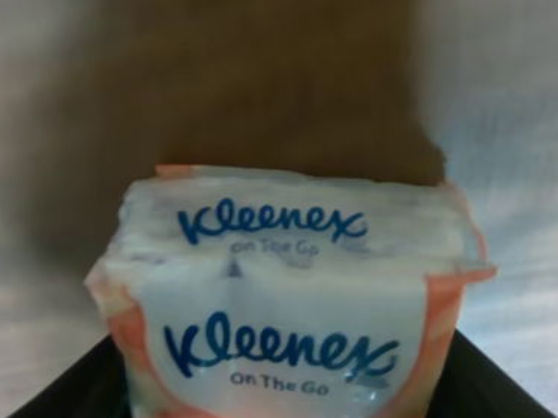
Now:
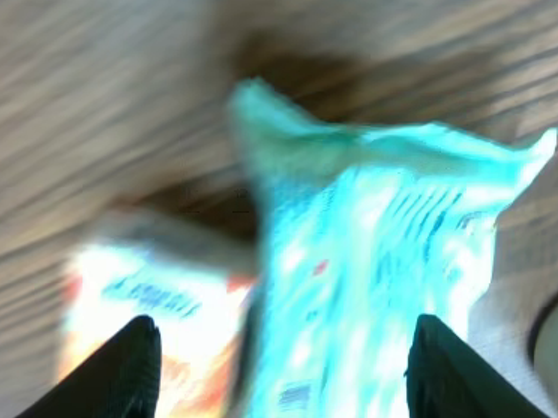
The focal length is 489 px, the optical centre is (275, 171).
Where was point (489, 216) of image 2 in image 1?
moved
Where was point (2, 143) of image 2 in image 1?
out of view
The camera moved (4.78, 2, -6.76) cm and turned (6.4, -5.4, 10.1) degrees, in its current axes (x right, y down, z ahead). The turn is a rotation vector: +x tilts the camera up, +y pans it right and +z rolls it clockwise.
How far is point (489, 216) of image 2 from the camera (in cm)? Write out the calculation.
Match in image 1: it moved, so can't triangulate
Depth: about 12.8 cm
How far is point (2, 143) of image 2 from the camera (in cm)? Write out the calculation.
Match in image 1: out of view, so can't triangulate
Depth: about 14.9 cm
